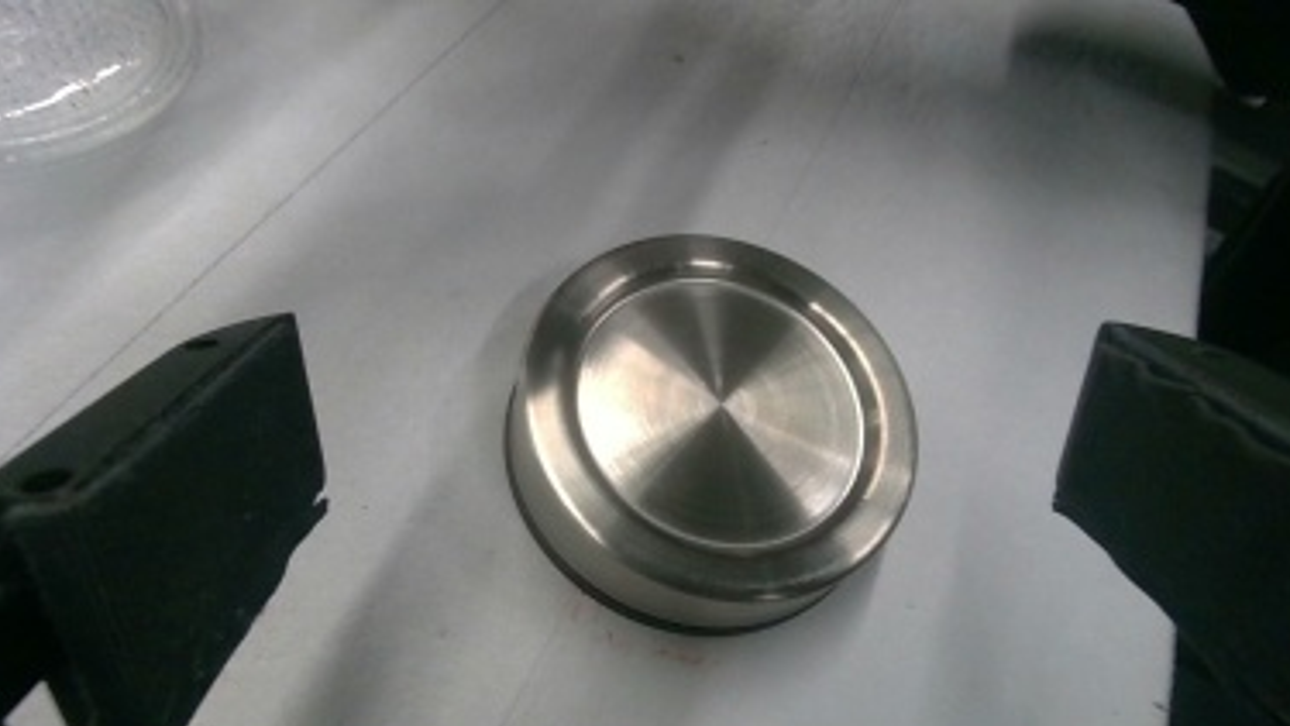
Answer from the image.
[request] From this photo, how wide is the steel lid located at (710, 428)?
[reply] 7.0 centimeters.
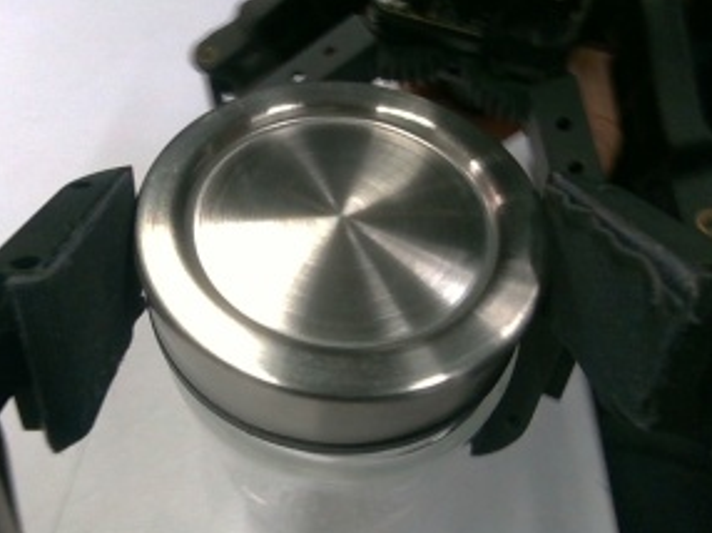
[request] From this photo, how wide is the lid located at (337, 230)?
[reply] 6.5 centimeters.
